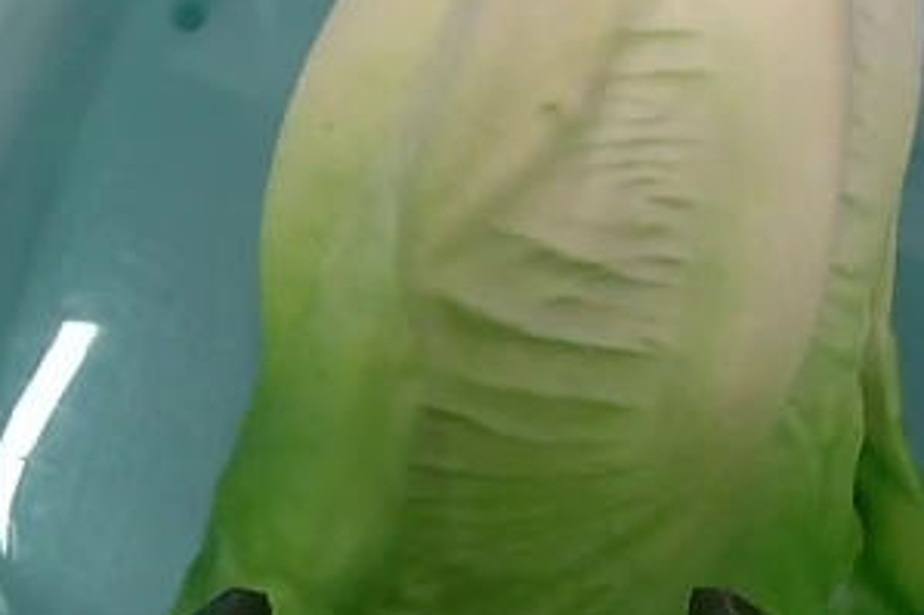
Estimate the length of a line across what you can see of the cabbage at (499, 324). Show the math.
True size ≈ 10.0 cm
Endpoints: (260, 272), (899, 413)
Apparent size = √((899 − 260)² + (413 − 272)²) = 654 px
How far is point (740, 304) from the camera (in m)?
0.16
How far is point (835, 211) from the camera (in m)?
0.16
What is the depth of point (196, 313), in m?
0.27
